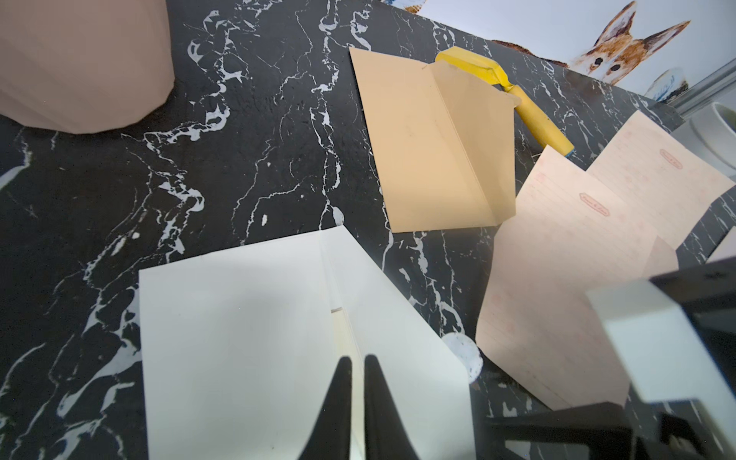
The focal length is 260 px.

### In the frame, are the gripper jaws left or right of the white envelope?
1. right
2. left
1

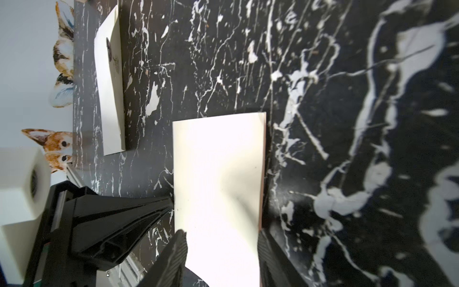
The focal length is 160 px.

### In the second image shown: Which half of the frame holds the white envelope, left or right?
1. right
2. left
2

